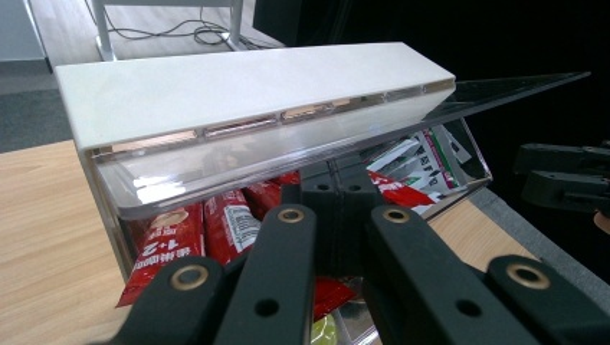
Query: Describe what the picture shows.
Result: A black gripper reaches towards a clear and white storage box holding red packets and other items on a light wooden table.
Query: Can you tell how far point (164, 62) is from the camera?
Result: 17.4 cm
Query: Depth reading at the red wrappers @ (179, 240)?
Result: 12.2 cm
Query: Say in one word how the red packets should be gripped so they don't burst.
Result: Gently
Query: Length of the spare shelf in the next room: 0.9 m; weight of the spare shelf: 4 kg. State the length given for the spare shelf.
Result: 0.9 m
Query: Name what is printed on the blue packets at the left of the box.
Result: Those packets are red, printed with "1+2".
